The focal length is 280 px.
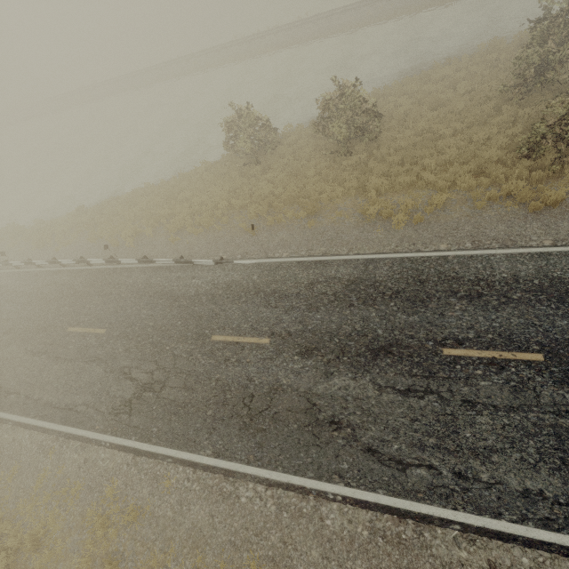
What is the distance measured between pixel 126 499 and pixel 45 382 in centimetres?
623

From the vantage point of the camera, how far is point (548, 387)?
22.2ft

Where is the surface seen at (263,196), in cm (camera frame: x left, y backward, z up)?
(108, -1473, 453)

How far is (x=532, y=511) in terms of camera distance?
18.9 ft

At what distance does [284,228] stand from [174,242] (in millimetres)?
5950

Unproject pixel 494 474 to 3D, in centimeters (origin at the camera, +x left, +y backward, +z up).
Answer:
(-459, -621, -414)

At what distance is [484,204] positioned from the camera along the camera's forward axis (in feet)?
33.8

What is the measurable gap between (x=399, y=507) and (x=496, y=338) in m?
4.92

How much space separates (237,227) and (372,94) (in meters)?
12.4

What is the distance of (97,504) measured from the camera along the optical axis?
8320mm

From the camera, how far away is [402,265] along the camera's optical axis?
993 cm

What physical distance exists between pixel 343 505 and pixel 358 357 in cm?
358

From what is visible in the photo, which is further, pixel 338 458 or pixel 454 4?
pixel 454 4

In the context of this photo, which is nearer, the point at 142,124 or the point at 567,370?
the point at 567,370

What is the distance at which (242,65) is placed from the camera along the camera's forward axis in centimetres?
3055

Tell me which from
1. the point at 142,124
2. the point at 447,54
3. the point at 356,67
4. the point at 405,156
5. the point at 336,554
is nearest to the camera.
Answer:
the point at 336,554

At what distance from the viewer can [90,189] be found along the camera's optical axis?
2264cm

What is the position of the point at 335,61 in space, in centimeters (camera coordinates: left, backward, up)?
(-428, -2381, 1864)

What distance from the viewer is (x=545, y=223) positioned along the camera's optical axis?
9570 mm

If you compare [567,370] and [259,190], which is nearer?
[567,370]

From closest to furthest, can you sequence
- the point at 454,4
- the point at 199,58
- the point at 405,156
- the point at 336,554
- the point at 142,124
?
the point at 336,554
the point at 405,156
the point at 454,4
the point at 142,124
the point at 199,58

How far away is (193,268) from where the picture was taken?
1288cm

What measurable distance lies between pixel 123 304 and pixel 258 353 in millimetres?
7197
